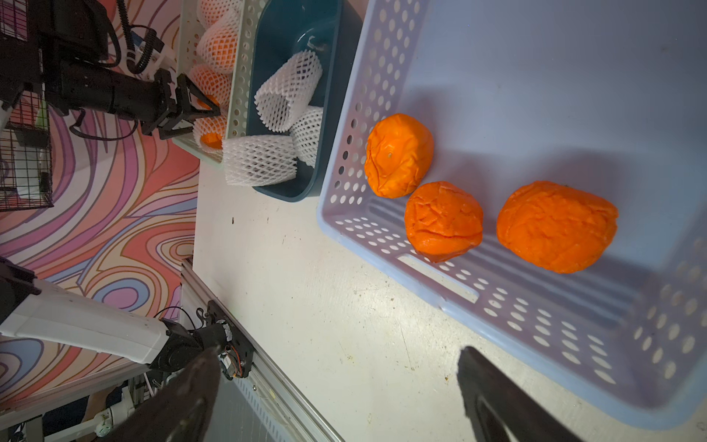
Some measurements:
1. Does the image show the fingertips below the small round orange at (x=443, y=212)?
Yes.
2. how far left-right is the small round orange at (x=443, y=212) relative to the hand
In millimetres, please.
Right 81 mm.
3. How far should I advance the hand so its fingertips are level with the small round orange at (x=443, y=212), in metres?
0.122 m.
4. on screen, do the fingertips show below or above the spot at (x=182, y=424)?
Above.
